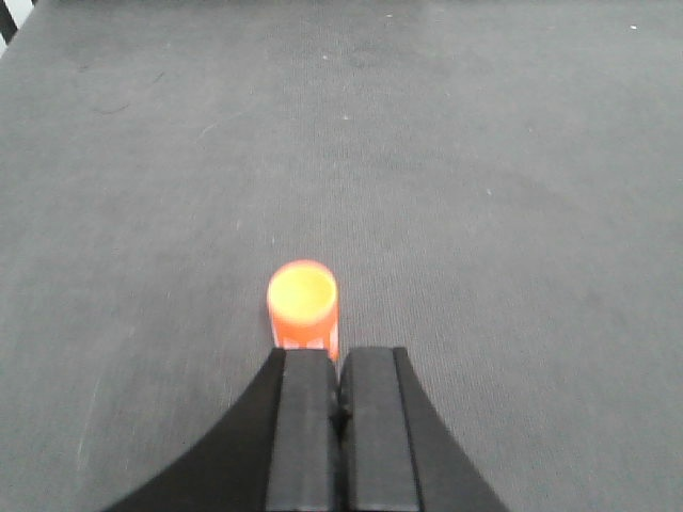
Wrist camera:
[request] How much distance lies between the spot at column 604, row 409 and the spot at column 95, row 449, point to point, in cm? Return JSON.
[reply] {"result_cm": 34.0}
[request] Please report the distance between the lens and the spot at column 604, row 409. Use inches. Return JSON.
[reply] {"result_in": 13.9}
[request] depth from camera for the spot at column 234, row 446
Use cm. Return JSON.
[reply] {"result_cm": 8.3}
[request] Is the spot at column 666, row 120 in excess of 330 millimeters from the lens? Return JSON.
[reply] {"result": true}
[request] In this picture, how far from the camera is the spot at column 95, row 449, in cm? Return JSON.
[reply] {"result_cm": 35.4}
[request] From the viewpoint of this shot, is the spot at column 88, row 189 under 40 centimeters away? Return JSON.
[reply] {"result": false}
